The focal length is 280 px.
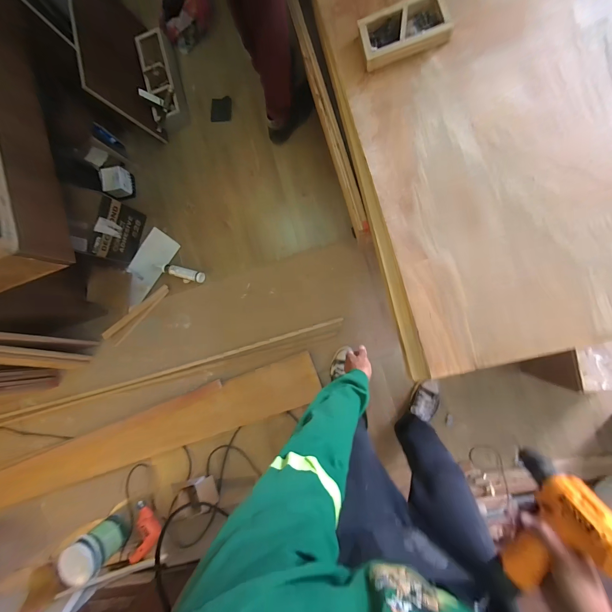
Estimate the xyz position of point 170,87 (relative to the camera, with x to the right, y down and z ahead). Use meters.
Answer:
(-0.614, -0.990, 1.271)

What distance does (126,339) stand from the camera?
1490mm

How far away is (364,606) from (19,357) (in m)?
1.773

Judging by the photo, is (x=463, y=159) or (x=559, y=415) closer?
(x=463, y=159)

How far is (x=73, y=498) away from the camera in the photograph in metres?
1.626

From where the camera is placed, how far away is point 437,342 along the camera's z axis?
70.6 cm

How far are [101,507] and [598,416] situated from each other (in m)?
2.532

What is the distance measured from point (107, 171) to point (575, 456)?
2.268 meters

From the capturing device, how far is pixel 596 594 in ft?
1.201

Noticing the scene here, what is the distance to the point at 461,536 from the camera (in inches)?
21.83

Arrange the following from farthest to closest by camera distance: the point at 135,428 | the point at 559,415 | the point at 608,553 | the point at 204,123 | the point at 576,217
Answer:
the point at 135,428 > the point at 204,123 > the point at 559,415 > the point at 576,217 > the point at 608,553

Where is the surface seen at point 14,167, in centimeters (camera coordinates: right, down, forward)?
(-73.3, -34.8, 70.7)

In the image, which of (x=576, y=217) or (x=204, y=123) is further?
(x=204, y=123)

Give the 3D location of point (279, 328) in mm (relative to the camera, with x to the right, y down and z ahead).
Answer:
(-123, 104, 1319)

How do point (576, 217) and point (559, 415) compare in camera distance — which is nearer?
point (576, 217)

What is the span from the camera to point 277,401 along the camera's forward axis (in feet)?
4.219

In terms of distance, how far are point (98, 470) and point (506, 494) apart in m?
2.197

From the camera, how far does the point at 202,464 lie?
134.8 centimetres

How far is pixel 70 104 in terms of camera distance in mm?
1119

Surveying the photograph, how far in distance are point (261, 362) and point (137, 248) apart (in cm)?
85.1

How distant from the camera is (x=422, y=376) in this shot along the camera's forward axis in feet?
2.354

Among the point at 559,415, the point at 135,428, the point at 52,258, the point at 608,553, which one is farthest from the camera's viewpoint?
the point at 135,428

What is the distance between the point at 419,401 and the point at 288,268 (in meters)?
0.794
